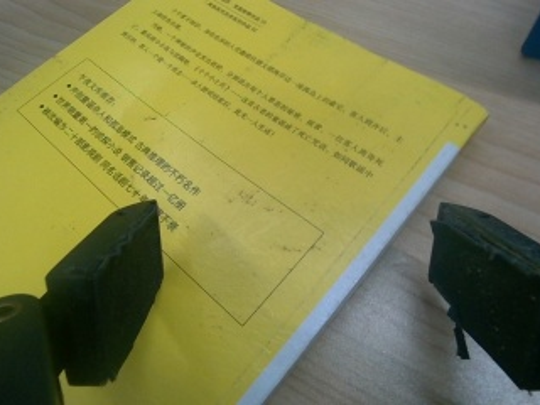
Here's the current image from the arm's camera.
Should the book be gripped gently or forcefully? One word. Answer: Gently
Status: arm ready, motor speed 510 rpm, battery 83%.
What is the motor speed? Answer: The motor speed is 510 rpm.
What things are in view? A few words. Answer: Book, gripper fingers, wooden table, blue object
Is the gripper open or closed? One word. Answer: Open
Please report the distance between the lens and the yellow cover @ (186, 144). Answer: Roughly 12.3 cm
